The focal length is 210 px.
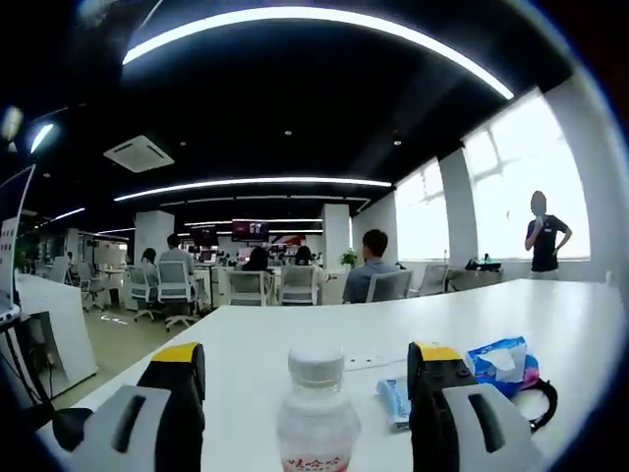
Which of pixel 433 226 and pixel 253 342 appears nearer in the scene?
pixel 253 342

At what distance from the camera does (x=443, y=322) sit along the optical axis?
58.7 cm

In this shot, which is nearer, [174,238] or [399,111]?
[399,111]

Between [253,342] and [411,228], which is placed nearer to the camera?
[253,342]

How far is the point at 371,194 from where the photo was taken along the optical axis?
5536mm

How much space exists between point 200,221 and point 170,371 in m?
6.653

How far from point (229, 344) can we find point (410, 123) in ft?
10.560

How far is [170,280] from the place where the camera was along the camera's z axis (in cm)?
242.6

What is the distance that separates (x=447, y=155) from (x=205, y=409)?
380.7cm

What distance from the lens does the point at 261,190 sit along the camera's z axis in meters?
5.202

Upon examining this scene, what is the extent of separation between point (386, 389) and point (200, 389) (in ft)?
0.955

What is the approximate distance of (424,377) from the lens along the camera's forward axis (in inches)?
2.58

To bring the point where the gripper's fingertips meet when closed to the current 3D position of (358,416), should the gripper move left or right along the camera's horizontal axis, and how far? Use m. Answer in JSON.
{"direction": "right", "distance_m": 0.071}

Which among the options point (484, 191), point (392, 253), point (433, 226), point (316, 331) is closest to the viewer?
point (316, 331)

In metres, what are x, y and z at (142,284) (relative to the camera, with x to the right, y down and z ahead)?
(-2.761, 0.566, 2.533)

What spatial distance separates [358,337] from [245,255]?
3.072 metres

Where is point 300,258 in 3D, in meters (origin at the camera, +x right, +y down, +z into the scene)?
(-0.149, 0.112, 2.842)

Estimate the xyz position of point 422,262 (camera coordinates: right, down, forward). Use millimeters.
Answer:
(2094, 228, 3528)

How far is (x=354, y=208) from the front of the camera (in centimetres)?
656.2

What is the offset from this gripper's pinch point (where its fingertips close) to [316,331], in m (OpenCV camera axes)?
(0.021, 0.209, 0.502)

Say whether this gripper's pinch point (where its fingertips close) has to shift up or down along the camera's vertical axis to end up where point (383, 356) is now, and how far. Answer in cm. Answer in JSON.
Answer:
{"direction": "down", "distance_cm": 19.7}

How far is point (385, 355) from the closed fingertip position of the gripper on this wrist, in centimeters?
40.2

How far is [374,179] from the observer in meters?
4.464

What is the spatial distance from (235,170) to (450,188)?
4.007 metres

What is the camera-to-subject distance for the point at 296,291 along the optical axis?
9.141 ft

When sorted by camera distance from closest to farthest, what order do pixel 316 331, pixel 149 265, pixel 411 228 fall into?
pixel 316 331, pixel 149 265, pixel 411 228

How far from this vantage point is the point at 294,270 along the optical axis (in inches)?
110.69
